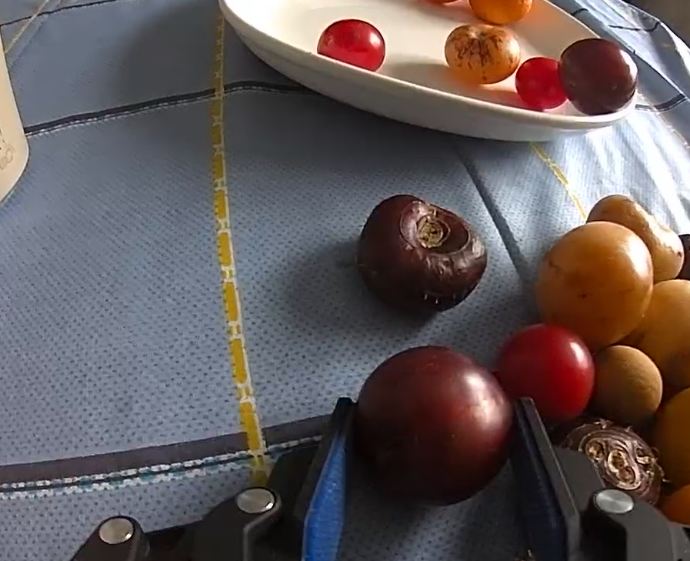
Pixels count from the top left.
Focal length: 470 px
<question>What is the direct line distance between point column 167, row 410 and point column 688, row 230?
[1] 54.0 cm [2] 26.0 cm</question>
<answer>[2] 26.0 cm</answer>
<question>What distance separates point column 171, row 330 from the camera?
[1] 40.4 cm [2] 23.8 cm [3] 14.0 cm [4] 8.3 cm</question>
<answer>[3] 14.0 cm</answer>
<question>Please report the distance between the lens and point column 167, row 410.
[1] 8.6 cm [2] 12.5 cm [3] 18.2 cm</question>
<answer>[2] 12.5 cm</answer>
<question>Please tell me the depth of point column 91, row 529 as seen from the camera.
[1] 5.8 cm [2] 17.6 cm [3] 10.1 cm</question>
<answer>[3] 10.1 cm</answer>
